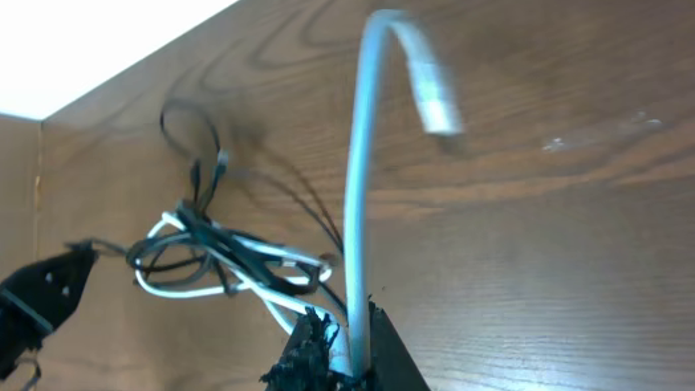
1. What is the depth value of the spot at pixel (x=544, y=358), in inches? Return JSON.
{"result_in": 14.7}
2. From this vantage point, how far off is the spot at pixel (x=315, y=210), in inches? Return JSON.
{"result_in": 20.4}
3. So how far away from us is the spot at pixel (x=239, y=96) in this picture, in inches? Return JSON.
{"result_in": 23.8}
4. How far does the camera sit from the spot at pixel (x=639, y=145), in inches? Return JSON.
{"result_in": 13.6}
